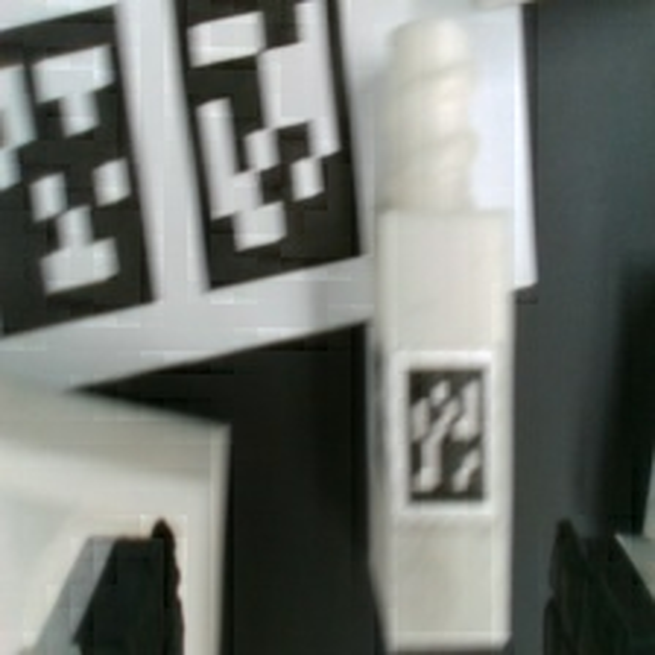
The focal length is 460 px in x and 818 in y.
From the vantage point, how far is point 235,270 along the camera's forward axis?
0.442 ft

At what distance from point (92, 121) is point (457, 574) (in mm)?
119

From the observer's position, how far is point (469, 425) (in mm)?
112

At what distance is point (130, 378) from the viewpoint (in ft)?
0.448

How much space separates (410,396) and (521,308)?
0.164 ft

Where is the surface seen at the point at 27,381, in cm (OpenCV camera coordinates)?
(-8.9, 1.0, 13.5)

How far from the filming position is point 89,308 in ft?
0.440

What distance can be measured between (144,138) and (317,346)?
0.059m

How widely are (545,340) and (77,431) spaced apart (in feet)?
0.442

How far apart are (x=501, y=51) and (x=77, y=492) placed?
129 millimetres

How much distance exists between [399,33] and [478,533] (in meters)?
0.073

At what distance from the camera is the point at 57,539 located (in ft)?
0.451

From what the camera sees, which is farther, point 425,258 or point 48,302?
point 48,302

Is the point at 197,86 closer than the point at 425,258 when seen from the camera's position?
No

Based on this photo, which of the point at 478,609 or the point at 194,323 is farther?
the point at 194,323

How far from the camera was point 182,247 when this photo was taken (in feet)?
0.438

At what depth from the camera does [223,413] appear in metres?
0.139

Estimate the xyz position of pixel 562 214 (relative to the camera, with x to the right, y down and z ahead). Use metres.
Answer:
(0.069, -0.018, 0.138)

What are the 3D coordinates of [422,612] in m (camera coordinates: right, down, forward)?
(0.022, 0.041, 0.115)

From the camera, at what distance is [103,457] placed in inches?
4.49

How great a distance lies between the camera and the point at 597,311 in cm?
14.2
